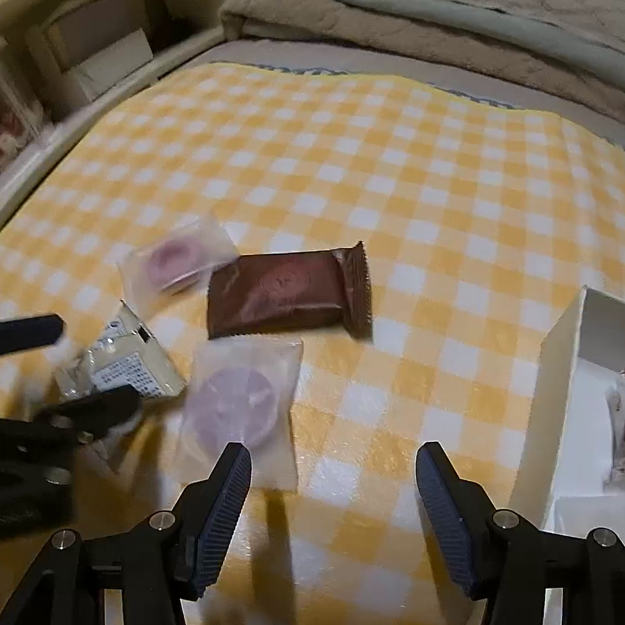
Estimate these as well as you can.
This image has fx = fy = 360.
So how long's the brown packet seen at (286, 296)? Answer in a sentence.

It's 9.1 cm long.

Do you think the open white box seen at (559, 371) or the purple disc seen at (239, 406) is closer to the camera? Answer in a sentence.

The open white box is closest.

